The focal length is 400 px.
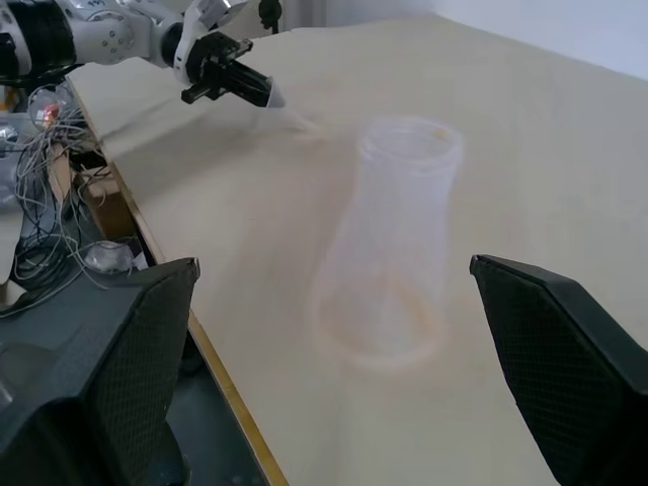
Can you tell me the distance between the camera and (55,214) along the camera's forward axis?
48.16 inches

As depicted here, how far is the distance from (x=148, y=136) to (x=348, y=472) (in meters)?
0.393

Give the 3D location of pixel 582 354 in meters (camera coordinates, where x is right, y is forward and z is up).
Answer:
(0.042, 0.063, -0.018)

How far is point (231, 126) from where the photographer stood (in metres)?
0.457

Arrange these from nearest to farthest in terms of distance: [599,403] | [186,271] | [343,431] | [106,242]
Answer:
[599,403] → [186,271] → [343,431] → [106,242]

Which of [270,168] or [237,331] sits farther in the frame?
[270,168]

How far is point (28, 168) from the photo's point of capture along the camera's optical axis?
1.233 meters

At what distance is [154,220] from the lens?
33.4 centimetres

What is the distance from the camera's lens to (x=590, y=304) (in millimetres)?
69

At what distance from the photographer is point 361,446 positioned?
19.6cm

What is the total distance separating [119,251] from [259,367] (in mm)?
1025

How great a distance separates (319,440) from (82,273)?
3.924 feet

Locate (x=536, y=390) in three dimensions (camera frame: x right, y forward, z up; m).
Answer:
(0.041, 0.075, -0.028)

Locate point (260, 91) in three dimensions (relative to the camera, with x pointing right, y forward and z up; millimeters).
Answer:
(-58, 409, 155)

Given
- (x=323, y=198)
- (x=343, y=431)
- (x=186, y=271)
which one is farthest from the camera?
(x=323, y=198)

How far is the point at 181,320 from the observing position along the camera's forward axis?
0.091 meters

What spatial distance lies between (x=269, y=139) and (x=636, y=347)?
40.9cm

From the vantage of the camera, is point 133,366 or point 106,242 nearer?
point 133,366

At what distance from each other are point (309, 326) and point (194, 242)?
12.2cm

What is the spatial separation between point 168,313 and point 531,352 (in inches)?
2.84

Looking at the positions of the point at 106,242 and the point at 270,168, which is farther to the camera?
the point at 106,242

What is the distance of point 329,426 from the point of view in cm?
20.3

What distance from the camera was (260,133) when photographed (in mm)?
445
